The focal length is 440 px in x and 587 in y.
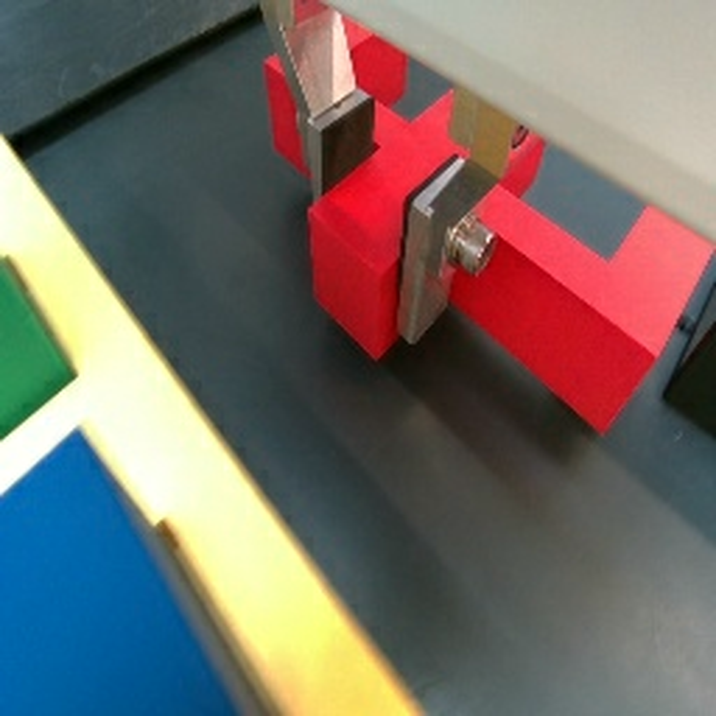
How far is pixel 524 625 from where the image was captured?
119mm

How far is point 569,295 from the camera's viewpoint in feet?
0.43

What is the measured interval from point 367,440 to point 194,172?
138 mm

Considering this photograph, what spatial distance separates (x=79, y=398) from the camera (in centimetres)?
8.9

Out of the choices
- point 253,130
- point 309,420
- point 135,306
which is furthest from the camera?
point 253,130

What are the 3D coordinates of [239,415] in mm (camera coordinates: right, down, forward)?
(-38, 14, 150)

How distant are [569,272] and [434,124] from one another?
7.0 centimetres

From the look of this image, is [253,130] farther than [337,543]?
Yes

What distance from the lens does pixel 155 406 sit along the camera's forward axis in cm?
8.8

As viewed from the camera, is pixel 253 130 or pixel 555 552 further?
pixel 253 130

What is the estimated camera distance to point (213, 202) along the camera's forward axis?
201mm

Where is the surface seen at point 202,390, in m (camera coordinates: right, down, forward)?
(-0.052, 0.008, 0.155)

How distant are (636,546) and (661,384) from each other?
0.166 ft

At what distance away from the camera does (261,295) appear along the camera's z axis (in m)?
0.17

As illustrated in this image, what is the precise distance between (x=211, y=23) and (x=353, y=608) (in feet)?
0.85

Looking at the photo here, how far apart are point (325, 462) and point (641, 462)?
0.10 meters

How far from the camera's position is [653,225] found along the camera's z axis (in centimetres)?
14.3

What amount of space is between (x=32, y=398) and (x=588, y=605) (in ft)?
0.47

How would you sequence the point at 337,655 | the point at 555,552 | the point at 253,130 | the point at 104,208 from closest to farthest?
the point at 337,655
the point at 555,552
the point at 104,208
the point at 253,130

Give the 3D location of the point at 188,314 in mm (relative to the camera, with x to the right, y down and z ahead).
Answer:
(-63, -14, 171)

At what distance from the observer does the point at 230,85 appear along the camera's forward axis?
0.815 ft

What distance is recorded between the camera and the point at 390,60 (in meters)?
0.22
